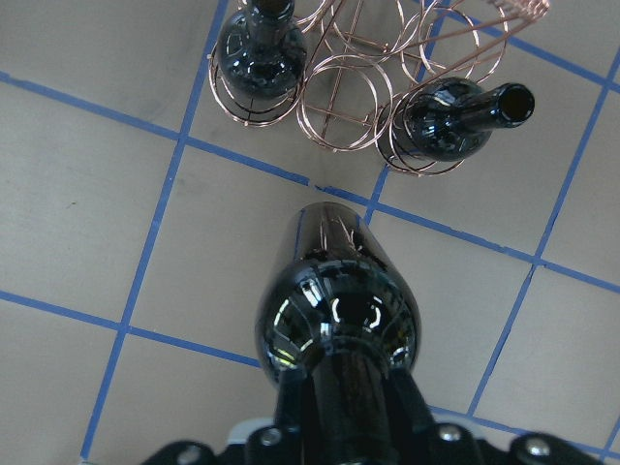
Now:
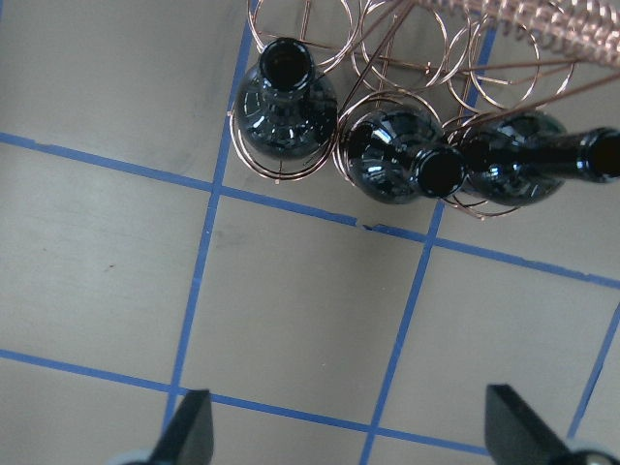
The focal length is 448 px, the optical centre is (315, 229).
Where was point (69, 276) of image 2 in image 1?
[29, 209]
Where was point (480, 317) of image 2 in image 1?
[410, 277]
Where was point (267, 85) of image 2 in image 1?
[256, 12]
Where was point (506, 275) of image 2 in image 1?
[435, 242]
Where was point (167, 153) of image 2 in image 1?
[138, 100]
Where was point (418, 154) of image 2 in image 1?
moved
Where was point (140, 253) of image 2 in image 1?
[103, 193]
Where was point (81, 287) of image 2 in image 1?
[41, 221]
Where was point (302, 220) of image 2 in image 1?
[260, 175]
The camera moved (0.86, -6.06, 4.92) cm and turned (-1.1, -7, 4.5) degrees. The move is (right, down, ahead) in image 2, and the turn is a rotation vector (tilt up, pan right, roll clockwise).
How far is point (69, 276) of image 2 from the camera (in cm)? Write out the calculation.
In image 1: (29, 209)
Lens distortion: small
Without the rotation = (29, 209) rotated by (1.1, 7, -4.5) degrees = (100, 221)
Disparity in y = 221 - 276 = -55 px
Pixels from centre = 221 - 229 = -8 px
Depth = (focal length · move down - pixels from centre · move ahead) / disparity = (448 · (-6.06) - (-8) · 4.92) / (-55) = (-2714.88 - (-39.36)) / (-55) = -2675.52 / (-55) = 48.6 cm
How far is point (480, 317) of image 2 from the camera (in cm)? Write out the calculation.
In image 1: (410, 277)
Lens distortion: small
Without the rotation = (410, 277) rotated by (1.1, 7, -4.5) degrees = (472, 260)
Disparity in y = 260 - 317 = -57 px
Pixels from centre = 260 - 229 = 31 px
Depth = (focal length · move down - pixels from centre · move ahead) / disparity = (448 · (-6.06) - 31 · 4.92) / (-57) = (-2714.88 - 152.52) / (-57) = -2867.4 / (-57) = 50.3 cm
